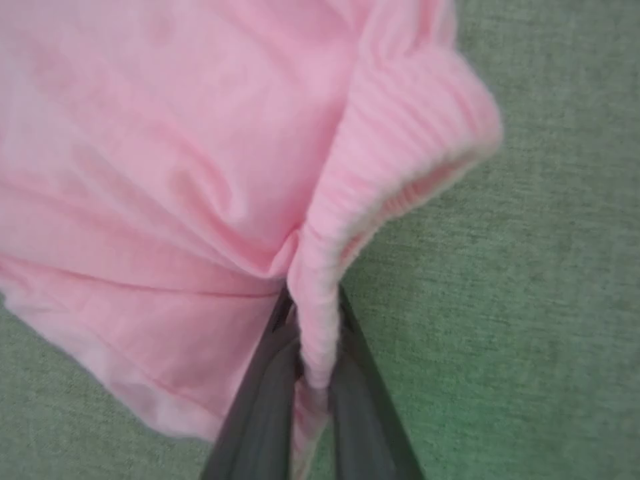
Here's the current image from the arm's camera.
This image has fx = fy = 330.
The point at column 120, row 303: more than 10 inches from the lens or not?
no

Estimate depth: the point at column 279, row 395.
6.0 centimeters

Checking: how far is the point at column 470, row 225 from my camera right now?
9.2 centimeters

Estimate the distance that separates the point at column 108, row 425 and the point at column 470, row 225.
13.0 centimeters

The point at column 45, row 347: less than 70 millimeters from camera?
no

